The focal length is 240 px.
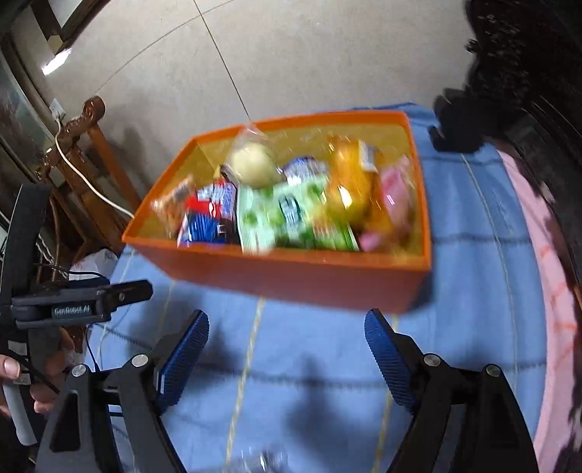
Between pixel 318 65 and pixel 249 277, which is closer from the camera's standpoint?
pixel 249 277

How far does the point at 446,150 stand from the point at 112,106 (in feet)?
2.650

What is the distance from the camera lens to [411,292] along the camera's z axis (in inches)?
6.62

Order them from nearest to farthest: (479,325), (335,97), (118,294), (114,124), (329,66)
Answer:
(118,294), (479,325), (329,66), (335,97), (114,124)

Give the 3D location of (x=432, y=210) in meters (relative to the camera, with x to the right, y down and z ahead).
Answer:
(0.193, -0.037, 0.282)

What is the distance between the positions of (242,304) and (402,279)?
0.651 ft

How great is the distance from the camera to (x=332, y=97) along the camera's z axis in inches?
15.87

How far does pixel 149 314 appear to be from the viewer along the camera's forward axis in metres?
0.312

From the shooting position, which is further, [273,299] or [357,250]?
[273,299]

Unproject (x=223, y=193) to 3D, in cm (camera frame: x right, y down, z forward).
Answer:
(-7.6, -4.9, 25.8)

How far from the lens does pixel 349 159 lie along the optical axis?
0.656 ft

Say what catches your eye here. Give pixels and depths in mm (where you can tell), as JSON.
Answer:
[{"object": "green pack", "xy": [283, 214], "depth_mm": 227}, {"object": "round pale bun", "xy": [254, 162], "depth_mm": 228}, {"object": "shiny clear wrapper", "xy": [263, 463]}]

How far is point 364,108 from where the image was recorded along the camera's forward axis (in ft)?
1.329

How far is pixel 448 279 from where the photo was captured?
225 millimetres

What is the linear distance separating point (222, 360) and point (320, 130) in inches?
12.61

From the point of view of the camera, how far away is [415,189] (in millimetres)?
198

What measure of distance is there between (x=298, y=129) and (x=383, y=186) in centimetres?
17.1

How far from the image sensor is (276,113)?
457 mm
